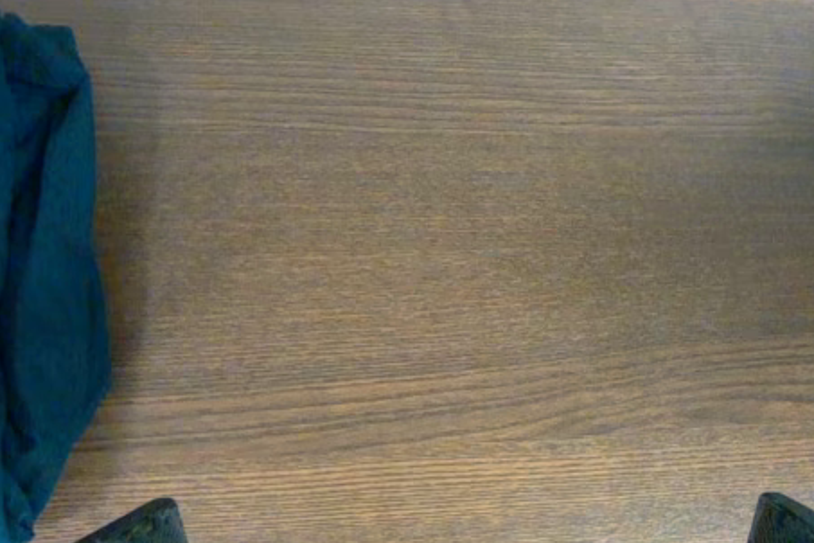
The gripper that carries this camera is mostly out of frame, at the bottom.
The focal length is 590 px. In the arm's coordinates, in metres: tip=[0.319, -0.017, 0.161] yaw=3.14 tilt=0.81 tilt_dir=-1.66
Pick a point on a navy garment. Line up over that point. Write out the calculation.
Navy garment: at (0, 329)
Where the gripper would land: (432, 532)
Offset right in the picture: about -0.175 m
Offset up in the picture: about 0.073 m
Picture right, in the arm's axes = (cos(yaw), sin(yaw)) = (cos(3.14), sin(3.14)) = (-1.000, 0.002)
Picture up, in the arm's axes = (-sin(yaw), cos(yaw)) = (-0.002, -1.000)
Move = offset right * picture right + offset up * picture up = -0.175 * (-1.000, 0.002) + 0.073 * (-0.002, -1.000) = (0.175, -0.073) m
New position = tip + move = (0.319, -0.017) + (0.175, -0.073) = (0.494, -0.090) m
Length of the move = sqrt(0.175^2 + (-0.073)^2) = 0.190 m
Lined up before moving (within 0.02 m)? 0.190 >= 0.02, so no
